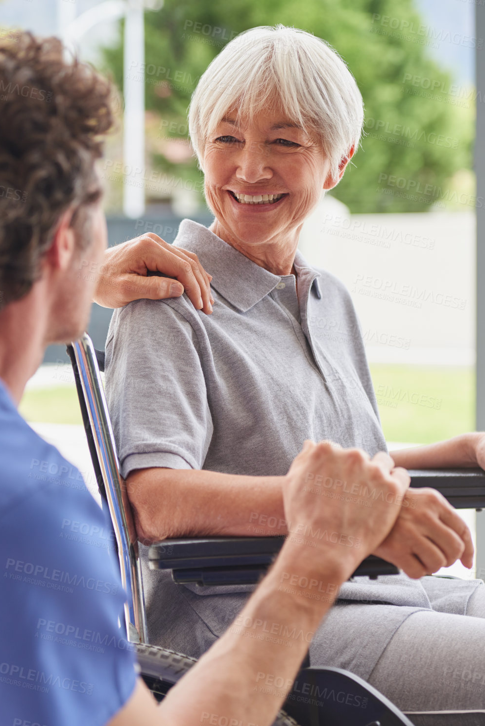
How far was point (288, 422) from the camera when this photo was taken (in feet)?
4.52

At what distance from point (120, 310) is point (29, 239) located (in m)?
0.65

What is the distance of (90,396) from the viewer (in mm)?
1219

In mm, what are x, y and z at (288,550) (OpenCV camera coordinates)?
(49, 199, 844)

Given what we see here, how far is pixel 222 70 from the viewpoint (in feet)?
4.89

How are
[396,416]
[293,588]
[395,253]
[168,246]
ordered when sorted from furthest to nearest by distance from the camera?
[395,253] > [396,416] > [168,246] > [293,588]

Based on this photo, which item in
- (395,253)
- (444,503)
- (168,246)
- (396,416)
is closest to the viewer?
(444,503)

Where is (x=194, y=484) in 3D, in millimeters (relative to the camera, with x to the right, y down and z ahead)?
(-70, 177, 1151)

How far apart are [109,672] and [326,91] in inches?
46.3

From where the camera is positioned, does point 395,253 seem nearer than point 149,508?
No

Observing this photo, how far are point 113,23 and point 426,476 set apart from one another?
2149cm

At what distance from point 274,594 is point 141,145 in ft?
52.0

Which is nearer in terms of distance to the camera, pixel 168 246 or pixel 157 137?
pixel 168 246

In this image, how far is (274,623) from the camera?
79 cm

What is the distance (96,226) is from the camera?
0.83 m

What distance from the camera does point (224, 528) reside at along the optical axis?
44.6 inches

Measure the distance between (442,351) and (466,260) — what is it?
1651 millimetres

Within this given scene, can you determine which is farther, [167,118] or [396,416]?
[167,118]

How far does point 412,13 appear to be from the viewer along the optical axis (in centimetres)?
2114

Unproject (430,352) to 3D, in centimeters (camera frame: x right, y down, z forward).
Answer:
(331, -18, 1407)

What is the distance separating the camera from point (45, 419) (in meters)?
9.22

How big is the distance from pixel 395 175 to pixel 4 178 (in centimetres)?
2137

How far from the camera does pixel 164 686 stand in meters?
1.07
